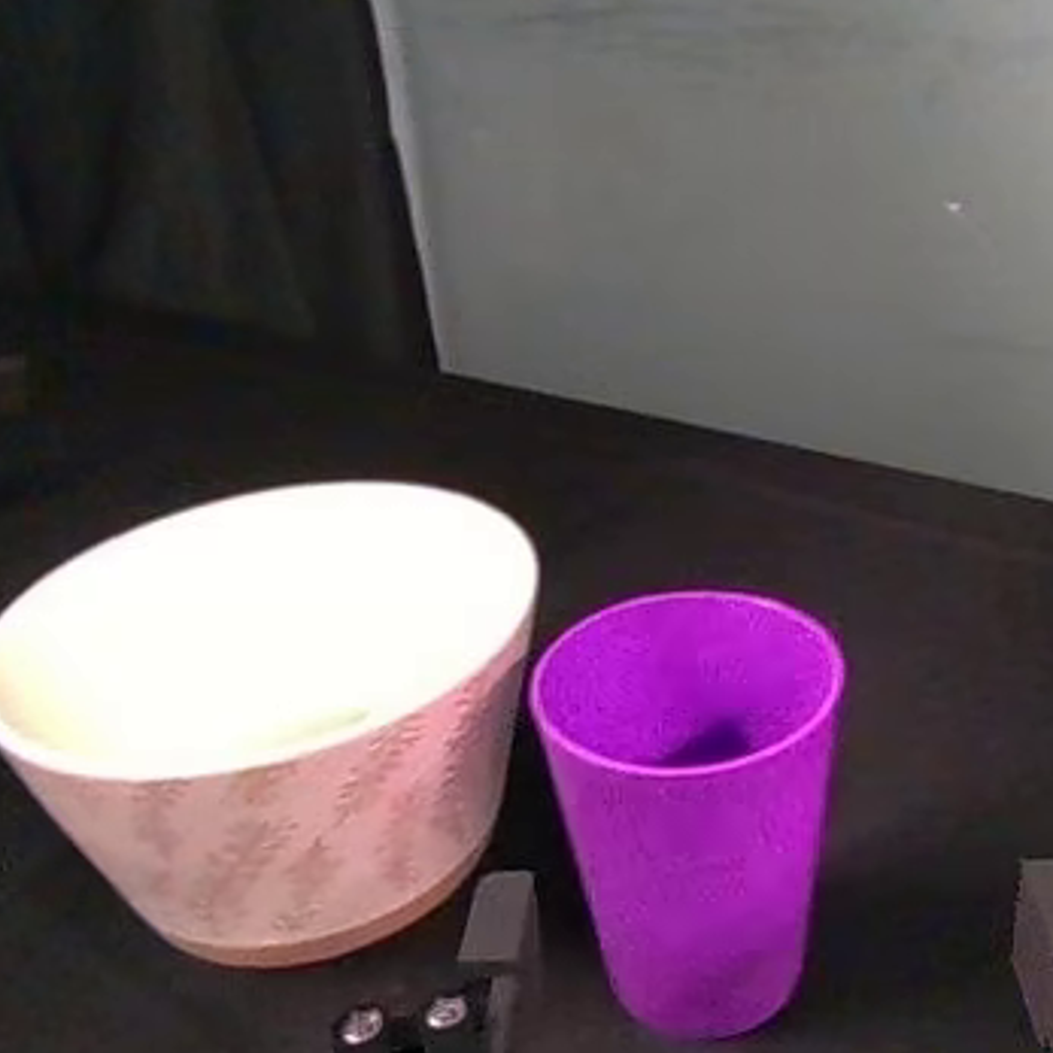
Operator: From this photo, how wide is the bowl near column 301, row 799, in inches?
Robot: About 4.5 in
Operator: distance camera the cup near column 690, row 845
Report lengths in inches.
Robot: About 9.0 in
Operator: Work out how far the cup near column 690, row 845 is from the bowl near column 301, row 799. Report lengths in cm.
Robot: About 8.0 cm
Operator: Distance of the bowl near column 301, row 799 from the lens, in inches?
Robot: About 9.5 in
